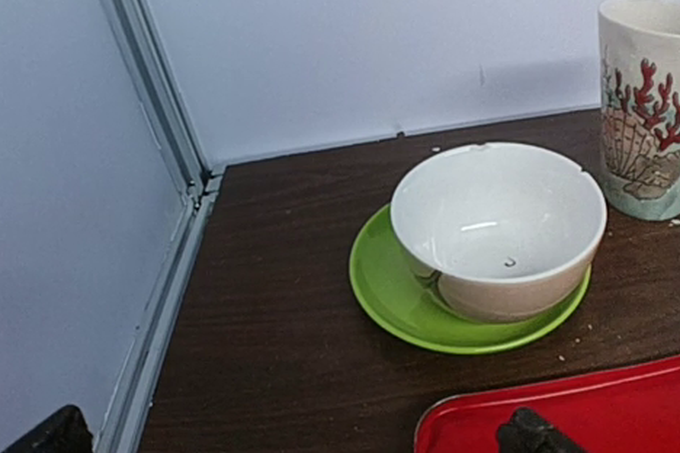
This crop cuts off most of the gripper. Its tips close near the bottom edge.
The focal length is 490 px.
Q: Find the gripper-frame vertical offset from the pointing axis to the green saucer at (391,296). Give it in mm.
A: down 89 mm
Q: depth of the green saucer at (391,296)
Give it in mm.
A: approximately 284 mm
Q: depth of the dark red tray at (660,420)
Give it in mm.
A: approximately 174 mm
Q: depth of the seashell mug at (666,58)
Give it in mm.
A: approximately 213 mm
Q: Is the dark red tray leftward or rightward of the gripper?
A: right
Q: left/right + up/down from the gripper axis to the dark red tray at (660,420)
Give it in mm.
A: right 181 mm, then down 89 mm
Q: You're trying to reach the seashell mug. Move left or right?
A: right
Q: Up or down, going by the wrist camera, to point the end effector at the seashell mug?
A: up
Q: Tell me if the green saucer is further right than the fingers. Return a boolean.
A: true
